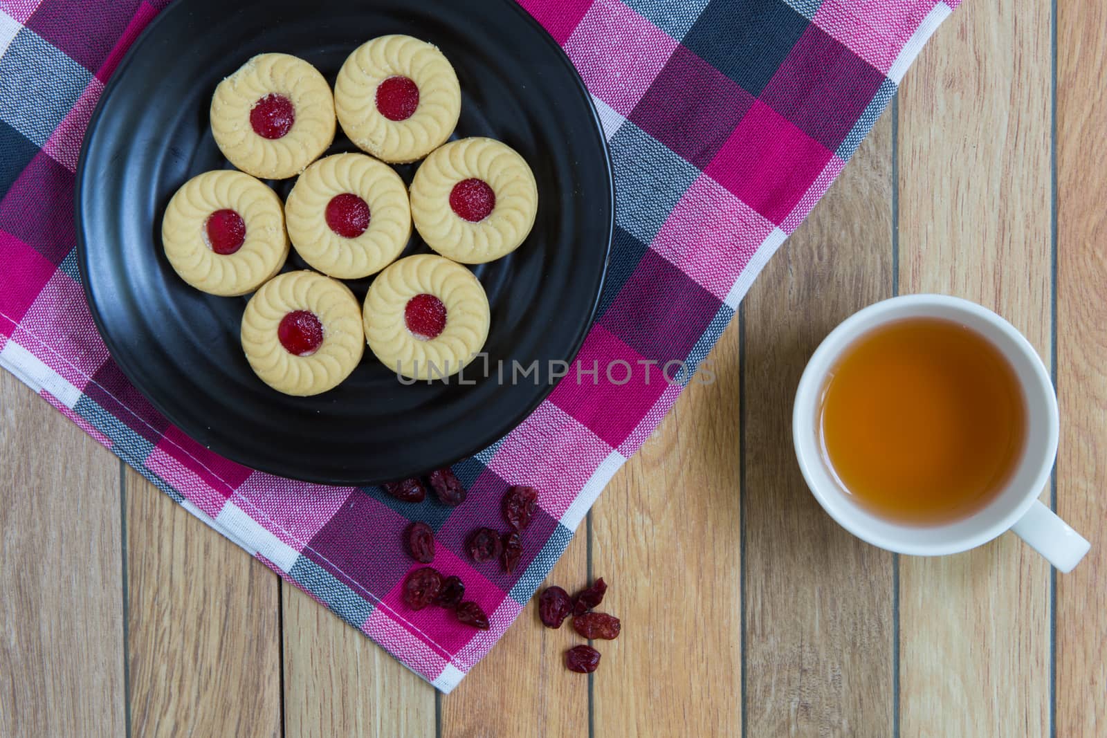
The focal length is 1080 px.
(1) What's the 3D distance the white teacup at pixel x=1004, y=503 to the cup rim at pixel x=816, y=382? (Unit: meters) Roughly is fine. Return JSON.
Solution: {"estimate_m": 0.08}
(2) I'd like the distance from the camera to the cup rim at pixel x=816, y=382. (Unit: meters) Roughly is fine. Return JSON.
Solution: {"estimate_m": 0.37}
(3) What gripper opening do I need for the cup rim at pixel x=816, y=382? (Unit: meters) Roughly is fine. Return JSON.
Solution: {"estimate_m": 0.09}
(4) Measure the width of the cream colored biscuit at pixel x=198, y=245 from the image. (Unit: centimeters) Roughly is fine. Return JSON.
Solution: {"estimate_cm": 5}
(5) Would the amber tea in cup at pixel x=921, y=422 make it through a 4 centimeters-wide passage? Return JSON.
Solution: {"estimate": false}
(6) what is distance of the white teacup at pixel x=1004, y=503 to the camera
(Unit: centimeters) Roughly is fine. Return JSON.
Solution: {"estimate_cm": 37}
